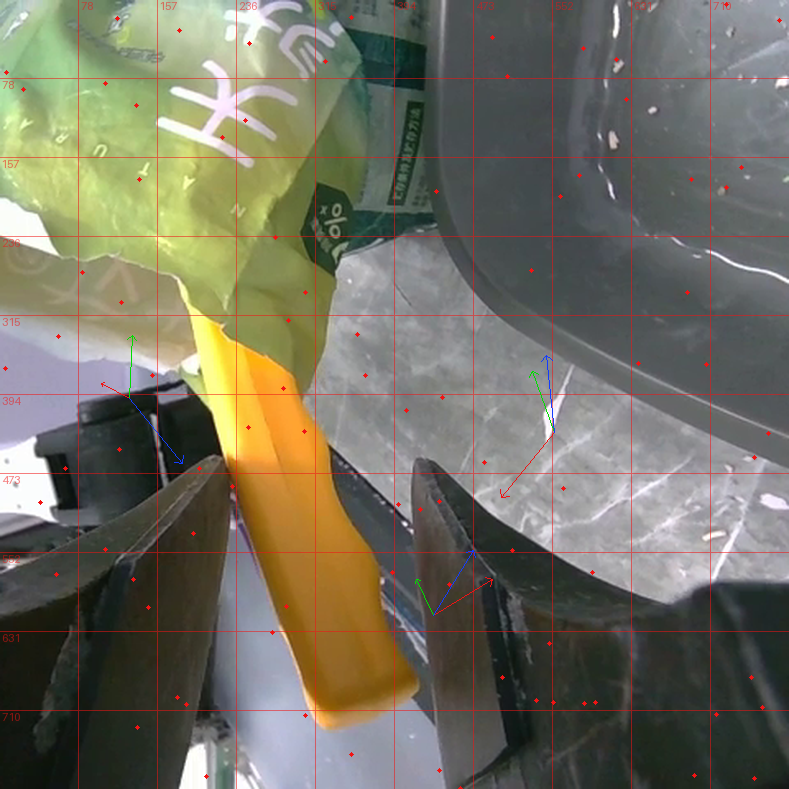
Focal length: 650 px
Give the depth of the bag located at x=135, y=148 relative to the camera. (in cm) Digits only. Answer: 17.2
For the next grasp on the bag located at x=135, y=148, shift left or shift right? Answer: left
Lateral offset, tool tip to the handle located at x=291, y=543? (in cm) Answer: left by 0.5
